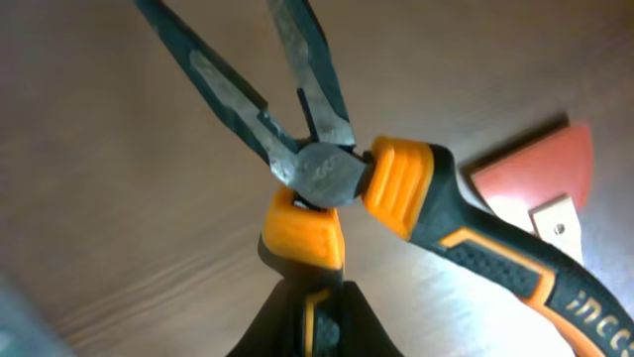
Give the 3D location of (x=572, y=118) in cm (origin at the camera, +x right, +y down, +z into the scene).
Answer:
(21.6, -4.9, 26.6)

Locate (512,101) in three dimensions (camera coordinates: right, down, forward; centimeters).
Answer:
(16.3, -6.2, 26.2)

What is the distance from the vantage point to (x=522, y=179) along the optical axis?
0.858 ft

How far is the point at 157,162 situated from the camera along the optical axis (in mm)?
267

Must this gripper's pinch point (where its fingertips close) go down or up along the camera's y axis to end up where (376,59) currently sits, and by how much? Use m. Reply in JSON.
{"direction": "up", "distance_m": 0.128}

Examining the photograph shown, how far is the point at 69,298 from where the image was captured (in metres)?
0.291

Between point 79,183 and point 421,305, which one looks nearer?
point 79,183

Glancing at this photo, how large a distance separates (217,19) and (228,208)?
5.96 inches

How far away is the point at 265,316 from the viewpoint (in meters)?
0.069

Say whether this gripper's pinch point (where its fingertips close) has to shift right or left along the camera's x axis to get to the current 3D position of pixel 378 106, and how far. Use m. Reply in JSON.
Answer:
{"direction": "right", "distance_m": 0.053}

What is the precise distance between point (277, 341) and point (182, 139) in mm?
235

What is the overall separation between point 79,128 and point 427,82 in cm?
28.5

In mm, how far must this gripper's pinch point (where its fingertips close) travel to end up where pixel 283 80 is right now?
197

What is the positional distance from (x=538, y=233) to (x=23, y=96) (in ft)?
1.442

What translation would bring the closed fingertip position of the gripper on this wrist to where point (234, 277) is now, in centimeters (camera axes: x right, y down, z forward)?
(-7.2, 5.5, 19.5)

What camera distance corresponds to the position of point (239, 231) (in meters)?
0.281

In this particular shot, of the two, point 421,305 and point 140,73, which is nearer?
point 140,73

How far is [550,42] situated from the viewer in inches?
9.97

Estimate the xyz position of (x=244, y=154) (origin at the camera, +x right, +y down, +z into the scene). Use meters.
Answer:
(-0.058, -0.019, 0.267)

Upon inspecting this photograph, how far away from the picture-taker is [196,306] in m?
0.295

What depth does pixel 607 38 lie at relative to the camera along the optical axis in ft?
0.832

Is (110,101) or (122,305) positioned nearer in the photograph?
(110,101)

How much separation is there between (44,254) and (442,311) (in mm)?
366

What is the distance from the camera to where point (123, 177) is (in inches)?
10.59

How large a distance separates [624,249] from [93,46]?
48.8 centimetres
